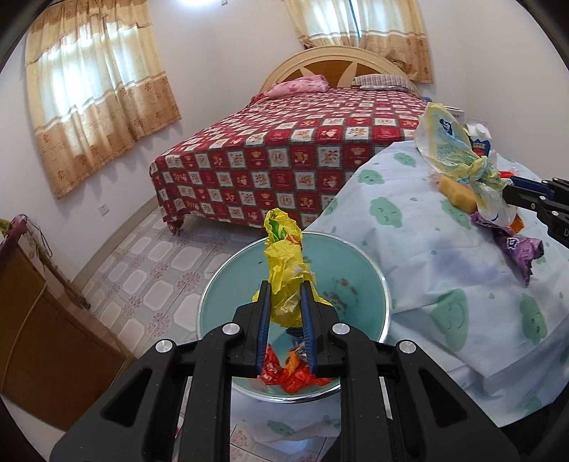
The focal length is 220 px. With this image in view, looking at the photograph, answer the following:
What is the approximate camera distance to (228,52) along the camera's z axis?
2.115m

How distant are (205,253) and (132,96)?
1.677m

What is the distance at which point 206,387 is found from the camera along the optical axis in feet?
0.156

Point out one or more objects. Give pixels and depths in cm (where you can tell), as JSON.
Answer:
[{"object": "round pale-green plastic bin", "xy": [381, 299], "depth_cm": 20.9}, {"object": "cabinet", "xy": [43, 320]}, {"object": "crumpled yellow plastic wrapper", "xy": [284, 281], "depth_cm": 11.6}]

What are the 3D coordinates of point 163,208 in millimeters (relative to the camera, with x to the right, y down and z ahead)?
(-797, -167, 1272)

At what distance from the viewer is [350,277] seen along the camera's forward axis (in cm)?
29.5

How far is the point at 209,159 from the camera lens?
914 millimetres

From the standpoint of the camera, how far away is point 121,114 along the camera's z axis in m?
1.300

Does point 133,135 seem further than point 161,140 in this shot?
No

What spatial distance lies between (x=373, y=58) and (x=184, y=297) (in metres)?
2.781

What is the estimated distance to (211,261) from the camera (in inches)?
47.10

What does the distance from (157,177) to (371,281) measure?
1.317m

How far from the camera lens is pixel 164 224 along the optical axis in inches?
64.29

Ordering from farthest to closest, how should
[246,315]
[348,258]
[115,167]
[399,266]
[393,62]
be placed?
[393,62], [115,167], [348,258], [399,266], [246,315]

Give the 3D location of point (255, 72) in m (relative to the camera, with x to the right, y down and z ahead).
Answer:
(-0.383, -2.084, 2.260)

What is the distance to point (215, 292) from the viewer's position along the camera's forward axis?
27.0 cm

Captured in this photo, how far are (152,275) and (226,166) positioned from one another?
85.6cm
